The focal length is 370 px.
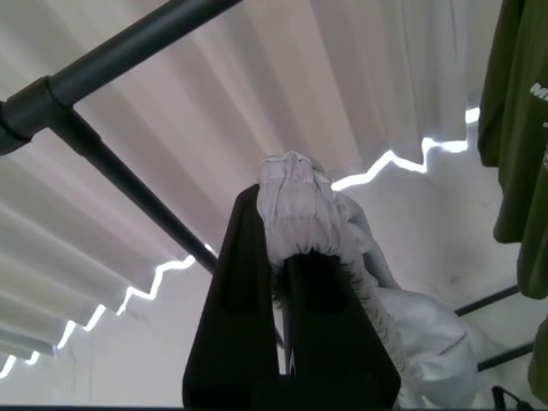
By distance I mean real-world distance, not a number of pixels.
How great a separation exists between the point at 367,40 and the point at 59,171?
970mm

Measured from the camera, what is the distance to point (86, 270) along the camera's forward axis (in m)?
1.34

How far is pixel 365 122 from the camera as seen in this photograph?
4.258ft

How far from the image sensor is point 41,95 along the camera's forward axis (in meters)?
0.27

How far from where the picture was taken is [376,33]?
105.8 cm

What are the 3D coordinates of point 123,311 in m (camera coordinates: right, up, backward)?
(-0.659, -0.466, -1.549)

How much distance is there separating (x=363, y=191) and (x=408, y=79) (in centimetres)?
45.2

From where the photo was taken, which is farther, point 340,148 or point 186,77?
point 340,148

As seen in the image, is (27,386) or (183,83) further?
(27,386)

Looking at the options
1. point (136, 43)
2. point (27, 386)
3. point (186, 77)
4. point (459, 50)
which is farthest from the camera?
point (27, 386)

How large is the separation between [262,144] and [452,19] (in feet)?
2.13

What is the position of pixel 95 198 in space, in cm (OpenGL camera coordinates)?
(-58.6, 2.4, -115.0)

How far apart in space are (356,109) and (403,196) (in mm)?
395

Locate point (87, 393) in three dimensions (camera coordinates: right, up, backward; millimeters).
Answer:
(-746, -754, -1386)

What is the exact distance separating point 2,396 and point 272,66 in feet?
5.88

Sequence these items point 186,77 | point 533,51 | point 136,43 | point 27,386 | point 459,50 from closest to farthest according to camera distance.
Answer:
point 136,43 → point 533,51 → point 186,77 → point 459,50 → point 27,386

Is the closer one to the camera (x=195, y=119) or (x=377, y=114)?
(x=195, y=119)

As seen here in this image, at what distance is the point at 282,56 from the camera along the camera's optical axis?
1.02 metres

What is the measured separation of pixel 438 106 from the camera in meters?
1.31

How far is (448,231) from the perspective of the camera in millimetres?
1291

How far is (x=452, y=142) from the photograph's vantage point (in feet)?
4.67

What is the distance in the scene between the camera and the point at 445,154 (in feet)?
4.74

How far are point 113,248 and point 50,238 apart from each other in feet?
0.75
